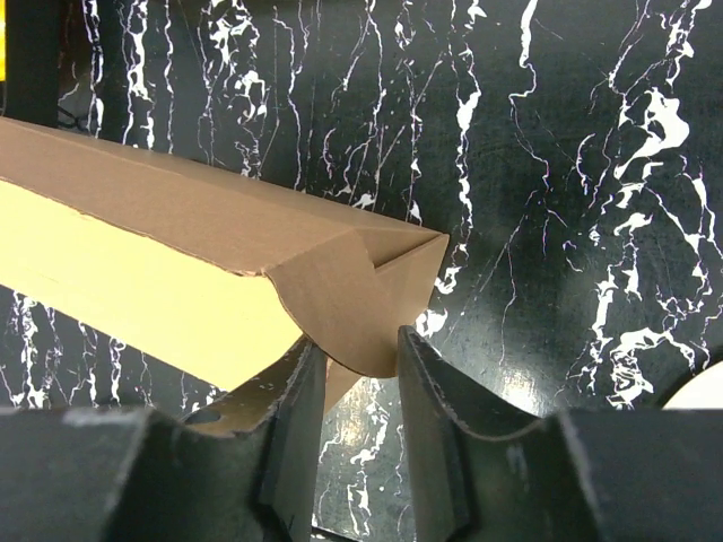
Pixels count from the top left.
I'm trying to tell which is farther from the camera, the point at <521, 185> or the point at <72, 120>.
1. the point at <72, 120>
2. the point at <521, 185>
1.
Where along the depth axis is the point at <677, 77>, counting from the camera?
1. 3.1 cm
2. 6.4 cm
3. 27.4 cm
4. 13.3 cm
3.
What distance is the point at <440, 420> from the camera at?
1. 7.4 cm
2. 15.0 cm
1.
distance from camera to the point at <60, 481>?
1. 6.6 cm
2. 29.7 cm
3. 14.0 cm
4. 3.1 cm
4.
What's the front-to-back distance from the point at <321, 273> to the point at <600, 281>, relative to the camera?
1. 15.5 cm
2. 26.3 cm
1.
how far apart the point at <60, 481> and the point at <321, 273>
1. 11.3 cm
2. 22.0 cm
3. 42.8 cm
1.
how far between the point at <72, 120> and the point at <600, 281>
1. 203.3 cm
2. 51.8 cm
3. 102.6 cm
2.
